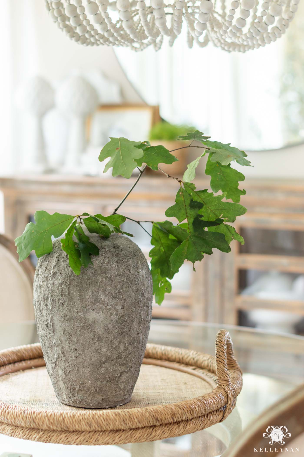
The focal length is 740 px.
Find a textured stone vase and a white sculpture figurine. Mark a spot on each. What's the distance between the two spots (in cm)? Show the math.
Textured stone vase: at (94, 322), depth ≈ 134.0 cm
White sculpture figurine: at (76, 113), depth ≈ 291.0 cm
Difference in the image plane ≈ 65.1 cm
Depth difference = 291.0 - 134.0 = 157.0 cm
Total distance = √(difference in the image plane² + depth difference²) = √(65.1² + 157.0²) = 170.0 cm
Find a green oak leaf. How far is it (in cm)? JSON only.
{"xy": [194, 231], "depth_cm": 133.6}
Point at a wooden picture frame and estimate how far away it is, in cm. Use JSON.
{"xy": [124, 121], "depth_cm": 296.7}
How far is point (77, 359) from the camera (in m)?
1.35
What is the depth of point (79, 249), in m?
1.33
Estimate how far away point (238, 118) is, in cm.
282.8
